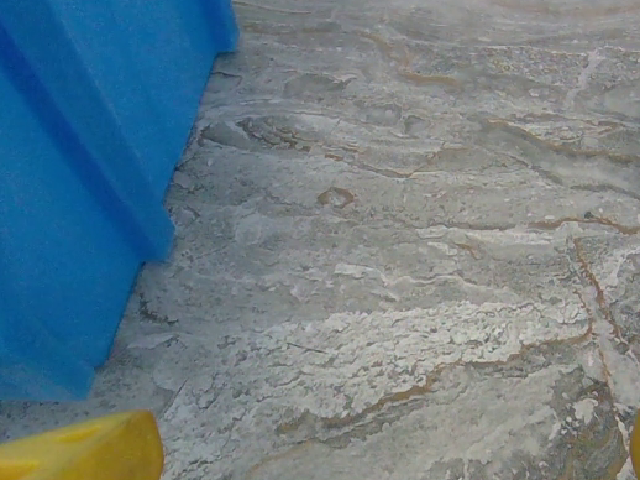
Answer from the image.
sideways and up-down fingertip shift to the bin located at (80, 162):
8.9 cm left / 3.6 cm up.
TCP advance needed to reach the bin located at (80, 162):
6.4 cm.
